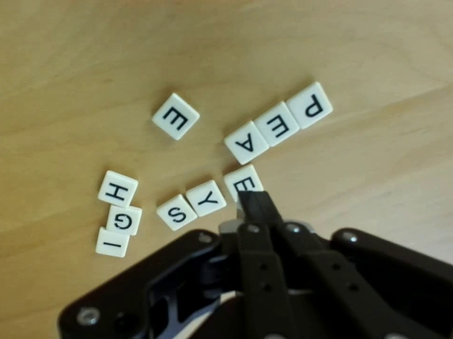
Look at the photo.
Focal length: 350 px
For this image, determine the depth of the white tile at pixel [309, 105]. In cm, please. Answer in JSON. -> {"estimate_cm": 18.0}
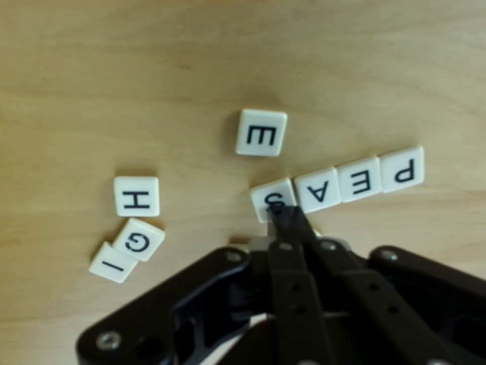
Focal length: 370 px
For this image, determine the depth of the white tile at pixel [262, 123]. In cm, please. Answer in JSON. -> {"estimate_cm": 14.8}
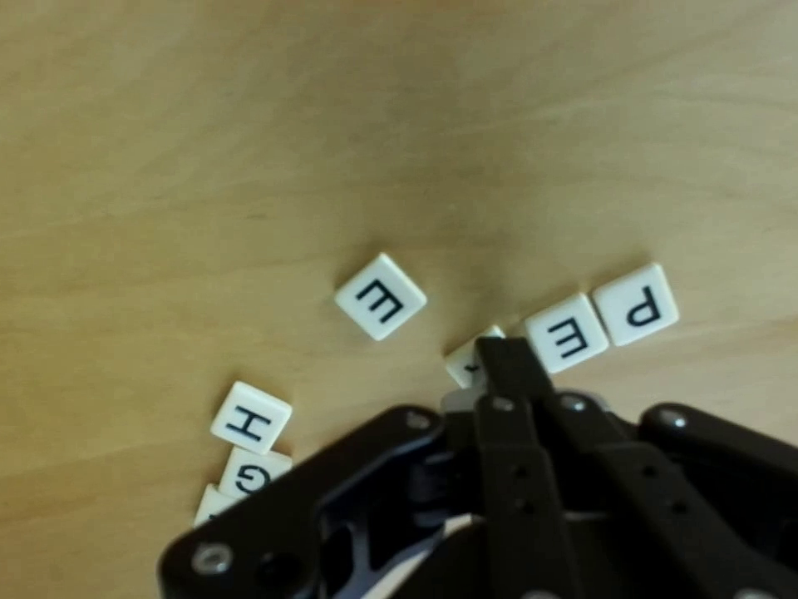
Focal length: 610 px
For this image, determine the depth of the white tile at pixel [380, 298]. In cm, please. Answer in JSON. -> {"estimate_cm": 16.5}
